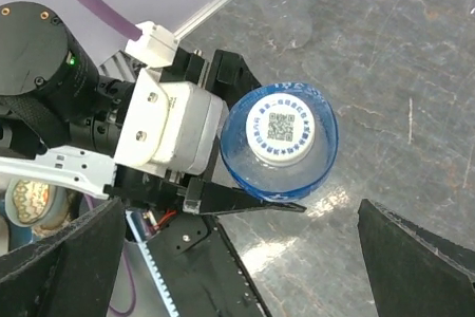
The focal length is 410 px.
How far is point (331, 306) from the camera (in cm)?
54.3
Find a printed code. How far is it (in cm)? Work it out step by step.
Location: (282, 124)
Edge pixels: (280, 139), (282, 113)
Size in the image = √((282 − 280)² + (139 − 113)²) = 26 px
True size ≈ 1.1 cm
Depth = focal length × true size / size in the image = 410 × 1.1 / 26 = 17.3 cm
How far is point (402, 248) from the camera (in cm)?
10.7
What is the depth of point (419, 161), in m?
0.557
